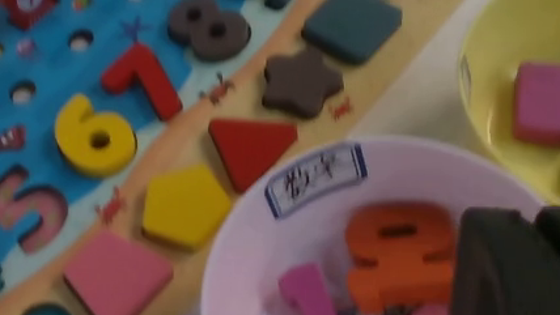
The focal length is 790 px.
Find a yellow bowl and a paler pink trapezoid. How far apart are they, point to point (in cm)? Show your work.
Yellow bowl: at (497, 39), depth ~ 31.2 cm
Paler pink trapezoid: at (115, 277), depth ~ 29.3 cm
Gap across the image ~ 17.1 cm
Depth gap = 31.2 - 29.3 = 1.9 cm
Straight-line distance = sqrt(gap across the image**2 + depth gap**2) = sqrt(17.1**2 + 1.9**2) = 17.2 cm
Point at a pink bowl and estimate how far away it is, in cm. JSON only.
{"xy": [236, 302], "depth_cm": 26.5}
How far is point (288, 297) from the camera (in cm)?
27.7
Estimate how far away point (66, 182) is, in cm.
32.4
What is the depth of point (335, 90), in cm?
33.2
